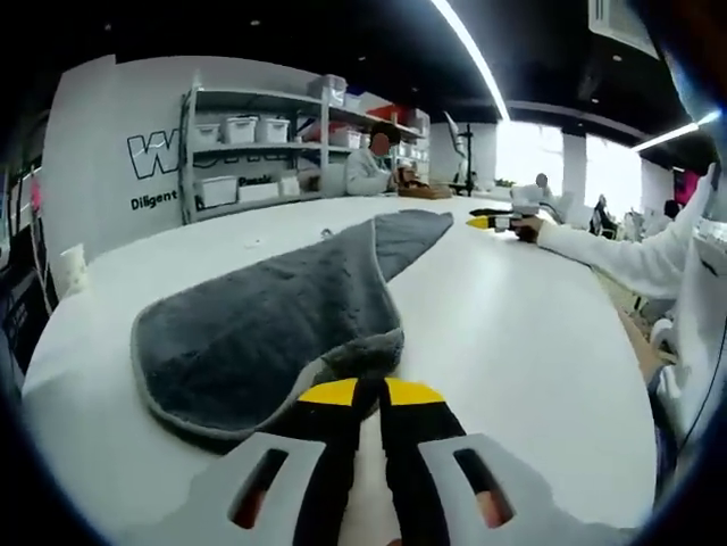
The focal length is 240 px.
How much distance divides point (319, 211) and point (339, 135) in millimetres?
2700

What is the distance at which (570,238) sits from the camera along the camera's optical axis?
14.73 inches

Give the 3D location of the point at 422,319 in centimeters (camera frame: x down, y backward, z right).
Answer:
(4.0, -20.3, 4.7)

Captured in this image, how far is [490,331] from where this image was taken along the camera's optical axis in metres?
0.181

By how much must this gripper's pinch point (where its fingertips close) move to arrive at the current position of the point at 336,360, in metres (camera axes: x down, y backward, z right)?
(0.000, -0.010, -0.016)

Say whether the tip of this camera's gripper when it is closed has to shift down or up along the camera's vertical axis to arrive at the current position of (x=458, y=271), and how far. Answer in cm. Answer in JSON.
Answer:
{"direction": "up", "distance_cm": 5.3}

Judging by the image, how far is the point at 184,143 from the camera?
5.168 ft

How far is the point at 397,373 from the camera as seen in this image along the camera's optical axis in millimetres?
140

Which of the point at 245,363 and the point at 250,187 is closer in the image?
the point at 245,363

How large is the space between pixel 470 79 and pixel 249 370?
4731 millimetres

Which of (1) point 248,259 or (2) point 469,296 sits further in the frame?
(1) point 248,259

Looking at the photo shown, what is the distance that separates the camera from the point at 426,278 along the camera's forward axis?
287 millimetres

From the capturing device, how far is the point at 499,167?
4.970 m

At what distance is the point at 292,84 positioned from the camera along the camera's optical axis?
7.846ft

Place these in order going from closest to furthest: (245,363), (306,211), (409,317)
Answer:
1. (245,363)
2. (409,317)
3. (306,211)

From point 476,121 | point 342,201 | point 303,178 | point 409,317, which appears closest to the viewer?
point 409,317

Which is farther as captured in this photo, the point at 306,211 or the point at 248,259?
the point at 306,211

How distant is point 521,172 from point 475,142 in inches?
56.28

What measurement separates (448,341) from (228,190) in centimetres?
240.0

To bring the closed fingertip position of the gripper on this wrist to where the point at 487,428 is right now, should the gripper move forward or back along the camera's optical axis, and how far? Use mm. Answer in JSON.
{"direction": "back", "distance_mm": 27}

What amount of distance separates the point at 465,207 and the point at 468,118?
18.537ft

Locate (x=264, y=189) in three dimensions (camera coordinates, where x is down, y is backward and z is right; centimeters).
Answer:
(-87.5, -224.8, -108.8)

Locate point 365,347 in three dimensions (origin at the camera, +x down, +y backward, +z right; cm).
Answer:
(4.4, -13.8, -0.2)

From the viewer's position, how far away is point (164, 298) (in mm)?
207

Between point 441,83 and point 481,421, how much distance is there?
482.2 centimetres

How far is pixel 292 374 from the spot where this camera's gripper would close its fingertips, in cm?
4.9

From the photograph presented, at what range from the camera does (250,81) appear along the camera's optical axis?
1928 millimetres
